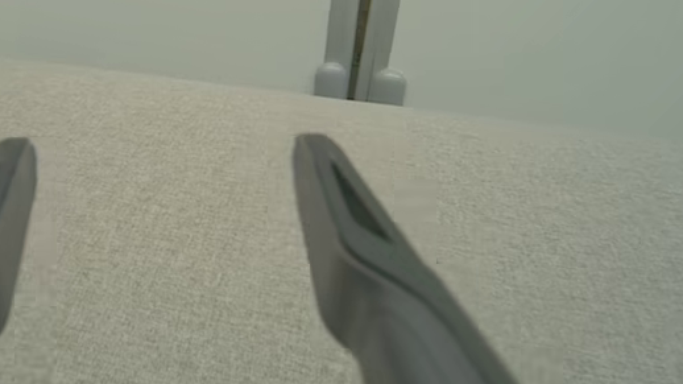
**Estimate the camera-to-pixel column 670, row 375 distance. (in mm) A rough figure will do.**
306

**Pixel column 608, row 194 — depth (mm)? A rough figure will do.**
417

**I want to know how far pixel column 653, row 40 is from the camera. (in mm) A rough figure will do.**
806

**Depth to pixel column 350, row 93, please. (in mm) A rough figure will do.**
875

